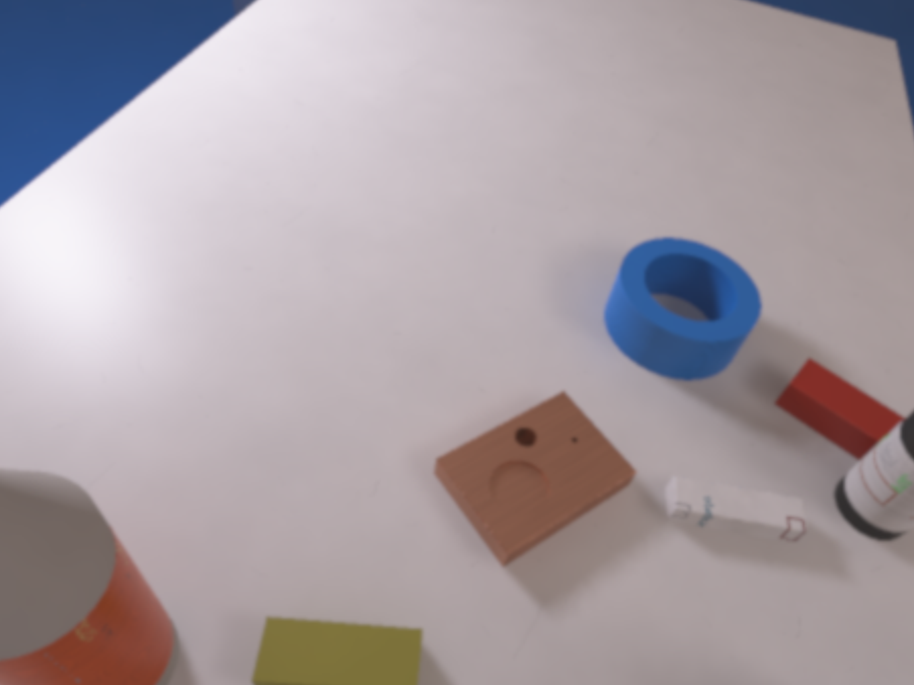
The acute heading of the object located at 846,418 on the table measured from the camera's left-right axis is 42 deg.
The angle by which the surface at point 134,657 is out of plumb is 0 deg.
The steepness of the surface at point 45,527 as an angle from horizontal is 62 deg.
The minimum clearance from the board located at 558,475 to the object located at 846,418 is 6.0 inches.
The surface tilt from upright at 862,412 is 90 deg.
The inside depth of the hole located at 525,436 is 0.5 inches.
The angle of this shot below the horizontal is 49 deg.
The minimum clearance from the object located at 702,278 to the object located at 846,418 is 1.8 inches.
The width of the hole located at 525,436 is 0.6 inches.
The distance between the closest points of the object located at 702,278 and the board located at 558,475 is 3.2 inches.
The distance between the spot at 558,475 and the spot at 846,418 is 8.9 inches.
